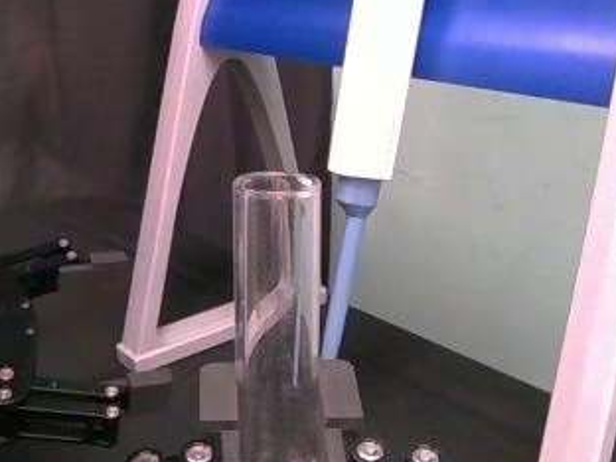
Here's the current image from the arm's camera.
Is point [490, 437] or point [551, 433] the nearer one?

point [551, 433]

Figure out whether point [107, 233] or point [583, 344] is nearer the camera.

point [583, 344]

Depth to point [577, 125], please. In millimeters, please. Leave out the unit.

749

